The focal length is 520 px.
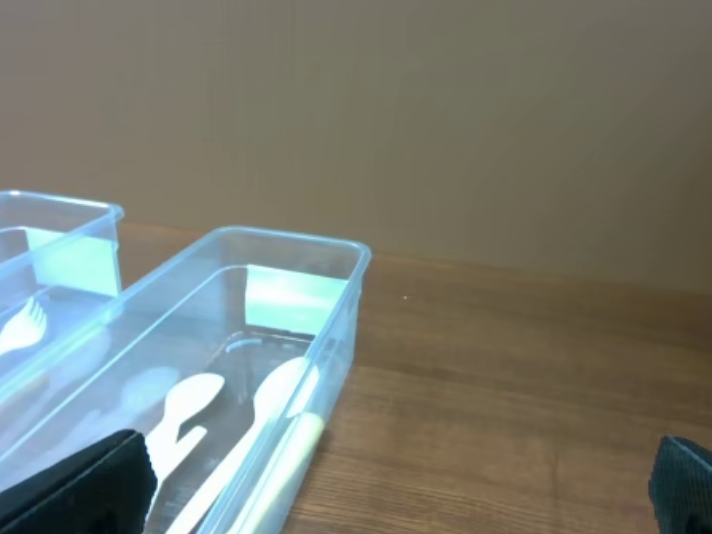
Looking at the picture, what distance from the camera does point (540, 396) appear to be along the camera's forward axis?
40.2 cm

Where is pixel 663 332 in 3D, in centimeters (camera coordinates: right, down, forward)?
(31.3, 6.7, 49.8)

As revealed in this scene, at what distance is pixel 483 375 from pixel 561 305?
0.170 metres

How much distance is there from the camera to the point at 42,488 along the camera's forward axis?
73 mm

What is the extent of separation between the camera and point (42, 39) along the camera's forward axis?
2.042 ft

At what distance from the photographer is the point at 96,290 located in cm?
50.6

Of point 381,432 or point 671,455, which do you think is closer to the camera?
point 671,455

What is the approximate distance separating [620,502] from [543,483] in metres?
0.048

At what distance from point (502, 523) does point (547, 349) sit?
0.664ft

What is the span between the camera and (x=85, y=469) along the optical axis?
80 millimetres

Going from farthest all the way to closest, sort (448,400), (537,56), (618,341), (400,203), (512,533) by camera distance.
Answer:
(400,203), (537,56), (618,341), (448,400), (512,533)

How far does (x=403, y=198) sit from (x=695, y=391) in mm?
355

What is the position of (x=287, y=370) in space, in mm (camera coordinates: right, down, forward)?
(-51, 79, 400)

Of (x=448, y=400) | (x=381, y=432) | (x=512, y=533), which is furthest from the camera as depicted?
(x=448, y=400)

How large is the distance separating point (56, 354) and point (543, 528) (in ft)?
0.950

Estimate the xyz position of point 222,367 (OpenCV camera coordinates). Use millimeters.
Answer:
(-106, 81, 426)

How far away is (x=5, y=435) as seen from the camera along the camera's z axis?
26.4 centimetres

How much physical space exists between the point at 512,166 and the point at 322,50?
24.0 centimetres

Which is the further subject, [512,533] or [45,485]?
[512,533]

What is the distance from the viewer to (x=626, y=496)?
1.028 ft

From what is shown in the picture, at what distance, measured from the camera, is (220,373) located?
0.418 metres

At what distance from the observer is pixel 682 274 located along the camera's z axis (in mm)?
568

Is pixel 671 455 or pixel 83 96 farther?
pixel 83 96
